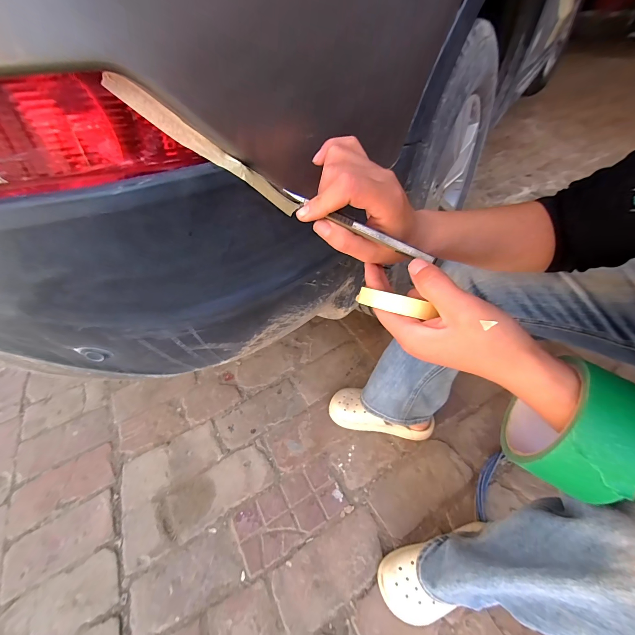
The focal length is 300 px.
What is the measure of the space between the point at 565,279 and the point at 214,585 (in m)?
0.793

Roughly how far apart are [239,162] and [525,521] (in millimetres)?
480

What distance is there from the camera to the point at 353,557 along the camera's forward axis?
583 mm

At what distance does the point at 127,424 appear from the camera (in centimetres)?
79.7

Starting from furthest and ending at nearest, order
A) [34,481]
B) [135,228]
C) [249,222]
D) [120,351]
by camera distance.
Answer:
[34,481] → [120,351] → [249,222] → [135,228]

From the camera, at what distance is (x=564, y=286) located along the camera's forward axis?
378mm

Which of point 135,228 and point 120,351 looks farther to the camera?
point 120,351

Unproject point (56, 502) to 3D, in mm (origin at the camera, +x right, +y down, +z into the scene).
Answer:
(-600, 426, 681)

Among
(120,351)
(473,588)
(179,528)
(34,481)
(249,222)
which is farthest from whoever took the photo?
(34,481)

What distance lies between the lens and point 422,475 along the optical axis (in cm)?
67.3

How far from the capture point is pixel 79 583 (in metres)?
0.593

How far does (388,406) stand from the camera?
2.077 feet

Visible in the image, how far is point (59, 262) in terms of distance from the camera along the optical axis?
21.7 centimetres

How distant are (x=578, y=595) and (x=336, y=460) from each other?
1.617ft

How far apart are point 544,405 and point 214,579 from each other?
692 millimetres

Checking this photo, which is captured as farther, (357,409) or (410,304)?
(357,409)

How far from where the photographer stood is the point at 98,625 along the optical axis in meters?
0.551

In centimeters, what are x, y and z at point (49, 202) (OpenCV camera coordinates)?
(-17.2, -7.4, 19.0)

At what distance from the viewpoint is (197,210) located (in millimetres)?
232

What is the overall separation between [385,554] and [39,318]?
0.679m

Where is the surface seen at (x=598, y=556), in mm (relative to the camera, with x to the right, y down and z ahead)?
(233, 198, 245)

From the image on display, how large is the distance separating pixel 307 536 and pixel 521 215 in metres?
0.677

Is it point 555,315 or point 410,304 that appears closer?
point 410,304
